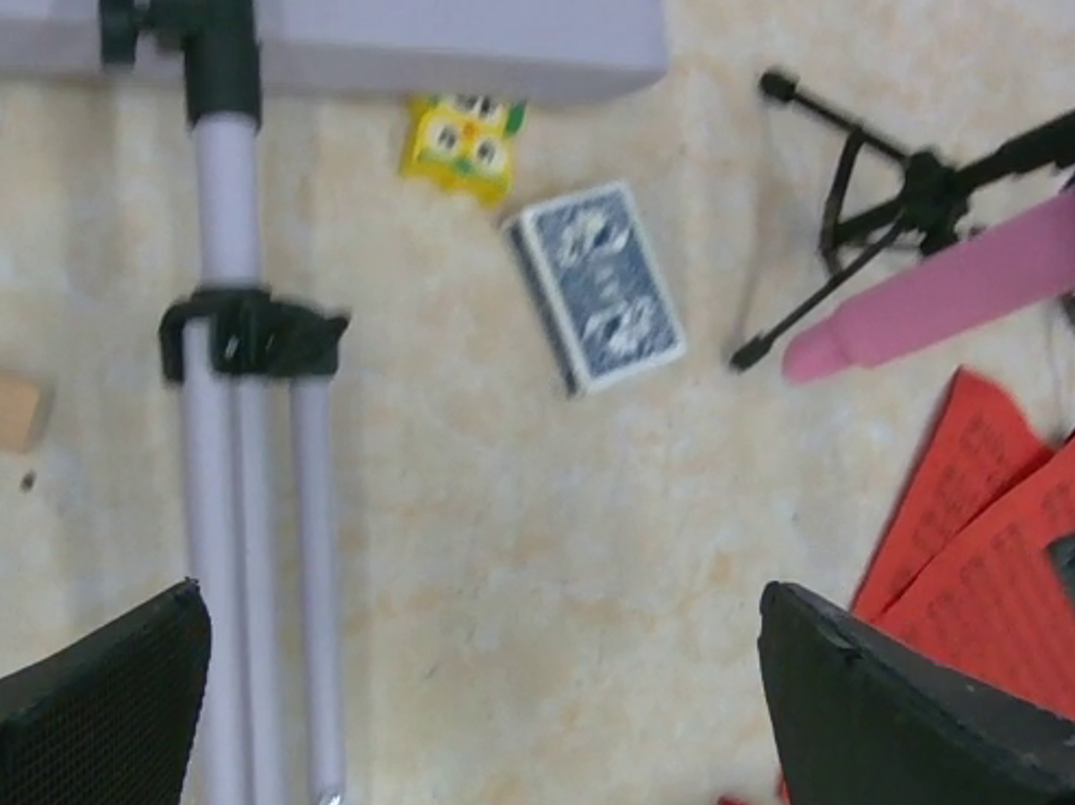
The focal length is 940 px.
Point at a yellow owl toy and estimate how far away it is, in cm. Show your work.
Location: (460, 157)
Opposite edges: (410, 135), (511, 154)
Apparent size = sqrt((511 - 410)**2 + (154 - 135)**2) = 103 px
Actual size ~ 4.8 cm
Depth = focal length * actual size / apparent size = 940 * 4.8 / 103 = 43.8 cm
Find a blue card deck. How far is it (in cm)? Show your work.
Location: (575, 233)
Opposite edges: (563, 198), (632, 374)
Apparent size = sqrt((632 - 563)**2 + (374 - 198)**2) = 189 px
Actual size ~ 8.8 cm
Depth = focal length * actual size / apparent size = 940 * 8.8 / 189 = 43.8 cm
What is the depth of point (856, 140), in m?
0.496
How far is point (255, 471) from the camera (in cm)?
29.9
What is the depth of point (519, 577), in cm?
42.7
